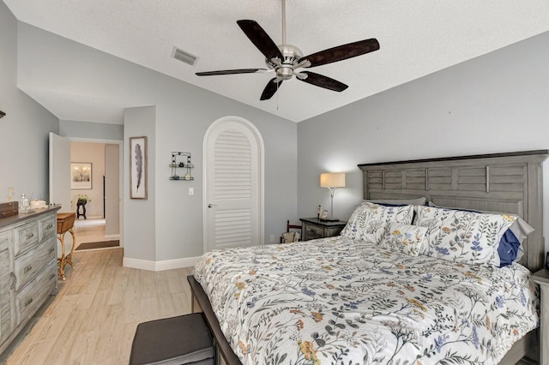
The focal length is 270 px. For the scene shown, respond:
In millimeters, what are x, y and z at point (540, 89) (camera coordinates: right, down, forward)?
(2082, -728, 2143)

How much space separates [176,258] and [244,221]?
1.25 meters

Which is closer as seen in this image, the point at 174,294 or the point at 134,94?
the point at 174,294

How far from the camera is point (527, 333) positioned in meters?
1.93

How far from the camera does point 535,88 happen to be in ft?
7.12

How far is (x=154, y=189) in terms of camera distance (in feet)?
13.6

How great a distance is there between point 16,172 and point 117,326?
2351 mm

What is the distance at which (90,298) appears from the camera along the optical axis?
317 cm

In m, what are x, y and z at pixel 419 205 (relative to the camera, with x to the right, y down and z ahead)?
(1.50, 0.24, 2.85)

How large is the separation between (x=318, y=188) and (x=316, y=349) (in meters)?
3.69

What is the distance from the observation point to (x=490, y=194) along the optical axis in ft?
7.93

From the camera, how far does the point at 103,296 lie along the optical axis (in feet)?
10.6

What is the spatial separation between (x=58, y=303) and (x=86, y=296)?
262 millimetres

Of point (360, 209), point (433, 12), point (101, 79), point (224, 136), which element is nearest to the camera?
point (433, 12)

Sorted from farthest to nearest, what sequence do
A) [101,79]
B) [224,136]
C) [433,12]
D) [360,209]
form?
1. [224,136]
2. [101,79]
3. [360,209]
4. [433,12]

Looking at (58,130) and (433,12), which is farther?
(58,130)

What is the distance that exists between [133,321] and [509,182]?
3623 mm

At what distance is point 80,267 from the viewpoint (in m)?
4.25

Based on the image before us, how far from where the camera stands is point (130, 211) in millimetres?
4270

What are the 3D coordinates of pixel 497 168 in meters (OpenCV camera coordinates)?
(1.93, -0.12, 2.37)

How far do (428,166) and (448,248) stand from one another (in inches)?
40.7

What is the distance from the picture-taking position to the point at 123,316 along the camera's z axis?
2.76 metres

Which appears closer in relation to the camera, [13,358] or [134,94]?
[13,358]
